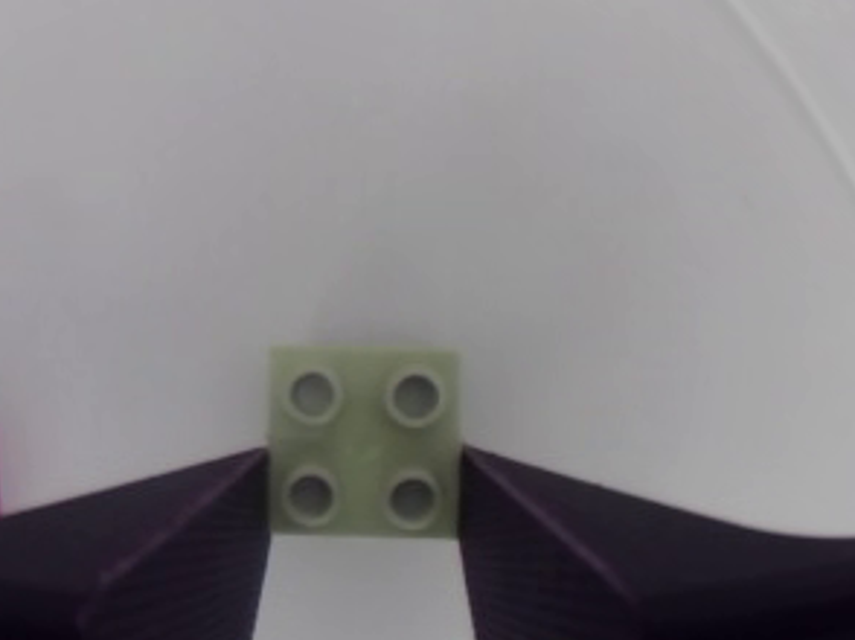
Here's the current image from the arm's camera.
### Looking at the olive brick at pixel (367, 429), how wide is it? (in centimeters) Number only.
2.9

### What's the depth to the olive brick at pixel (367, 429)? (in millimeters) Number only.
97

